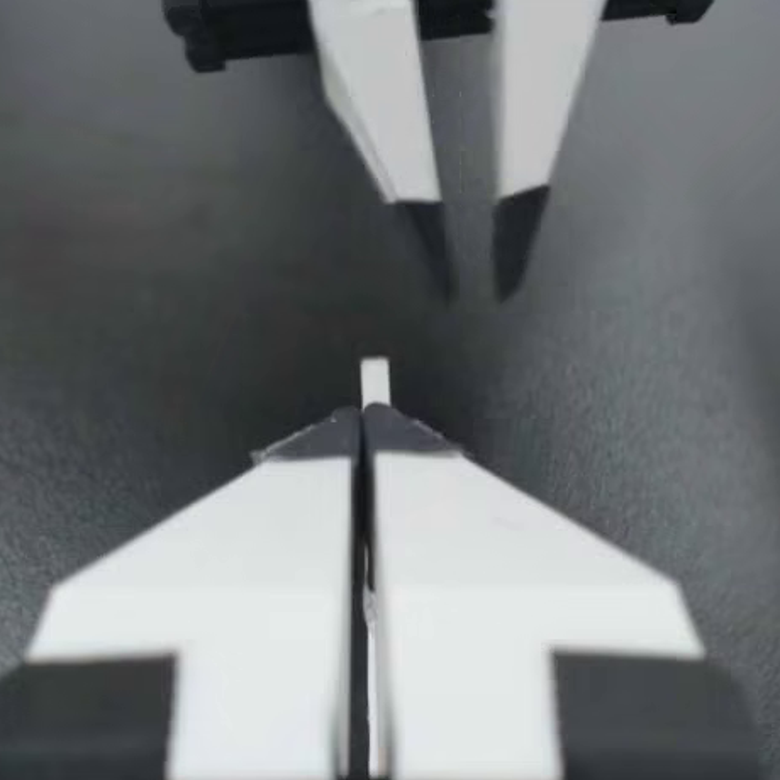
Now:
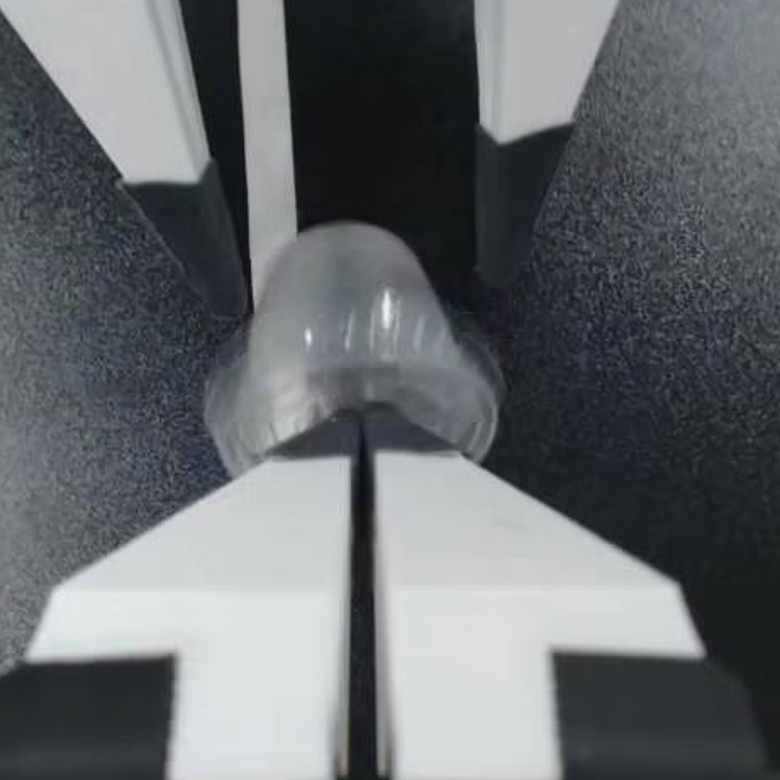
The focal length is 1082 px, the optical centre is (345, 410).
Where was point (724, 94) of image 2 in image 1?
[668, 466]
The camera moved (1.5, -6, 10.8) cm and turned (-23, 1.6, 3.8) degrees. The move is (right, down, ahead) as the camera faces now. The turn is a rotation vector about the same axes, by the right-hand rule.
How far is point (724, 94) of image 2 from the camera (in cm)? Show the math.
Match in image 1: (668, 466)
Lens distortion: small
Corrected for the turn = (668, 466) rotated by (23, -1.6, -3.8) degrees = (643, -6)
Parallax in y = -6 - 94 = -100 px
Pixels from centre = -6 - 410 = -416 px
Depth = (focal length · move down - pixels from centre · move ahead) / parallax = (1082 · (-6) - (-416) · 10.8) / (-100) = (-6492 - (-4492.8)) / (-100) = -1999.2 / (-100) = 20.0 cm
